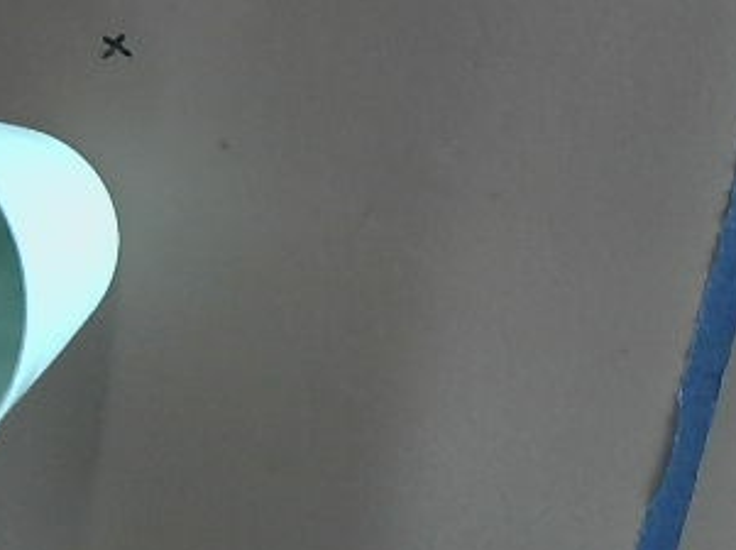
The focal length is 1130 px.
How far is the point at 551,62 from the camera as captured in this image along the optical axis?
10.90 inches

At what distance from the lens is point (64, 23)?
0.941 feet

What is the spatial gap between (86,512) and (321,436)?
66 millimetres

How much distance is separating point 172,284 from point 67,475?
5.9cm

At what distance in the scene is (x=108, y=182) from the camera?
0.29 m

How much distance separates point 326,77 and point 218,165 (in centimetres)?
3.6

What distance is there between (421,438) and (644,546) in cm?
6.3

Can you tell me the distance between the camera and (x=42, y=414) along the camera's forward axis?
12.05 inches

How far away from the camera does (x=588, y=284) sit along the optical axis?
0.939 feet

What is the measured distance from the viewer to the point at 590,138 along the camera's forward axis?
0.916 ft

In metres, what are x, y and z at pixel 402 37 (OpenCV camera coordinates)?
(0.009, -0.059, 0.279)

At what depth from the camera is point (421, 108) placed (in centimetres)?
28.2

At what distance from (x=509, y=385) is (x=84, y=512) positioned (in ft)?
0.39

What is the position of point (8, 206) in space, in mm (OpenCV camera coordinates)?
(-68, -13, 216)

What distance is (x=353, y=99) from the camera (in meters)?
0.28

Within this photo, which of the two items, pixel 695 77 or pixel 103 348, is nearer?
pixel 695 77

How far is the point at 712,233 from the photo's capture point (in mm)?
281

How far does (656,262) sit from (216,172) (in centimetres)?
11.4

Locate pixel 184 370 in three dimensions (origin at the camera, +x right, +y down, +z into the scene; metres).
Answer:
(-0.048, 0.024, 0.300)
